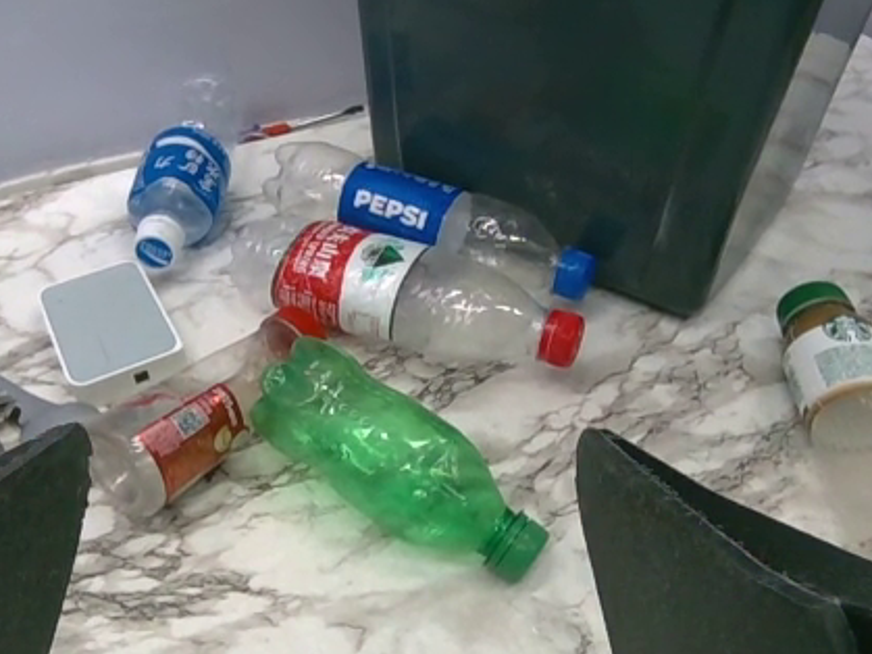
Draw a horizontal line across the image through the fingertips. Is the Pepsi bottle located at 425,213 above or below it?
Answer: Above.
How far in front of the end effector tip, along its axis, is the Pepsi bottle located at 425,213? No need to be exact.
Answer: 0.32 meters.
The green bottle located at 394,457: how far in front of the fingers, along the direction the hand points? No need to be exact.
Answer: 0.13 meters.
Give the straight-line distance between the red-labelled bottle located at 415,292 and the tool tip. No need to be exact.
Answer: 0.33 meters.
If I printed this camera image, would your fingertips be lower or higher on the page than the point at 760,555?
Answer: Higher.
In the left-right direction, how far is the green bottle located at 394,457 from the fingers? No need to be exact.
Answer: Right by 0.02 meters.
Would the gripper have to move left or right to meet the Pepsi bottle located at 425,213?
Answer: Right.
